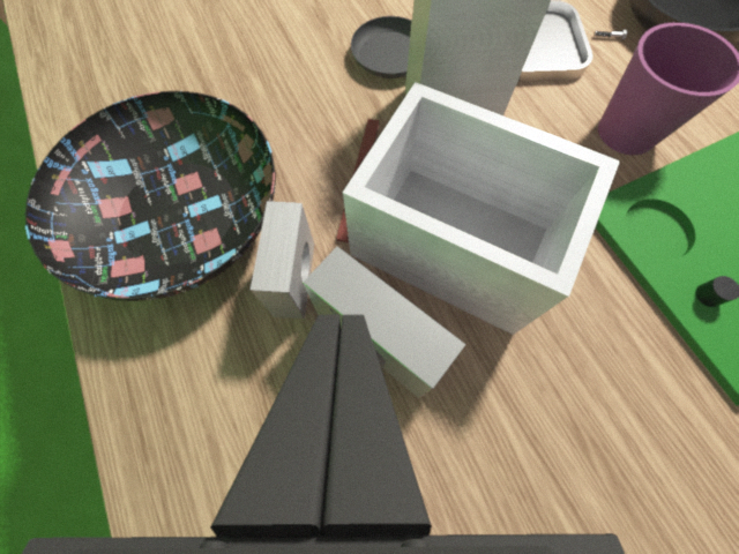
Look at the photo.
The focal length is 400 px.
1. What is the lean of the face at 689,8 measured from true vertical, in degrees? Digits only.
90
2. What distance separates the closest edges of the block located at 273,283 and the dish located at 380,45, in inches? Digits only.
7.0
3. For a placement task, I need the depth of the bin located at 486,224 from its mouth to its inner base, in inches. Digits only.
3.1
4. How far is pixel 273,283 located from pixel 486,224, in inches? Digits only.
6.8
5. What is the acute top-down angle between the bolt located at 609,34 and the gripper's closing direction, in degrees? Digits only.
7
